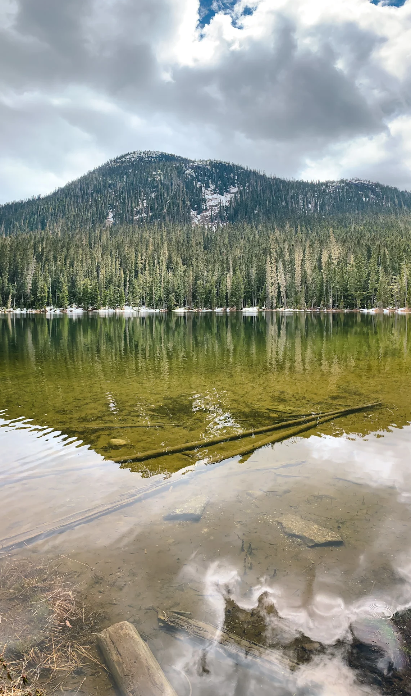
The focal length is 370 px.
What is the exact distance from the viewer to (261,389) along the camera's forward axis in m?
14.3

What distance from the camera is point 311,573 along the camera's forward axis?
15.1 feet

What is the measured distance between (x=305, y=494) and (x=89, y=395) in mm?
9472

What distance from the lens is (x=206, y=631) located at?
3735 millimetres

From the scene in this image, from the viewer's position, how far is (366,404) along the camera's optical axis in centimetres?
1203

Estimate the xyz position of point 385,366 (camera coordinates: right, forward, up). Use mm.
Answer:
(9337, 19330, -991)

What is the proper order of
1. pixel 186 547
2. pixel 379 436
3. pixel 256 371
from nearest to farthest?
pixel 186 547, pixel 379 436, pixel 256 371

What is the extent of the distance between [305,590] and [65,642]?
2.64m

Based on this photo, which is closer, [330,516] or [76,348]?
[330,516]

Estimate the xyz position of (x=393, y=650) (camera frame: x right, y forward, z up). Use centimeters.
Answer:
(178, 347, -287)

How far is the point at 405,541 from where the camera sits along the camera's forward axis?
16.9 ft

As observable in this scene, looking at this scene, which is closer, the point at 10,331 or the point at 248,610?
the point at 248,610

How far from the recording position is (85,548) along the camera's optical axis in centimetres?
514

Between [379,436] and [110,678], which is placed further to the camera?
[379,436]

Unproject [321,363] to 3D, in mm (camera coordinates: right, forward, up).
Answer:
(6342, 20410, -909)

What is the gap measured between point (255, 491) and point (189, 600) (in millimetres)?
2801

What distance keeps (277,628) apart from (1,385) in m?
15.0

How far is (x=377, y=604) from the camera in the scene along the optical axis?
4034mm

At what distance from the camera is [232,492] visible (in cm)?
667

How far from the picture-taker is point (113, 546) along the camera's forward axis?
5174mm

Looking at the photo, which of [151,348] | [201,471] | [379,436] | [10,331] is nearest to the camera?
[201,471]

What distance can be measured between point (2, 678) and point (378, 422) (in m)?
9.85

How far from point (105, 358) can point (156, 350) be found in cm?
482
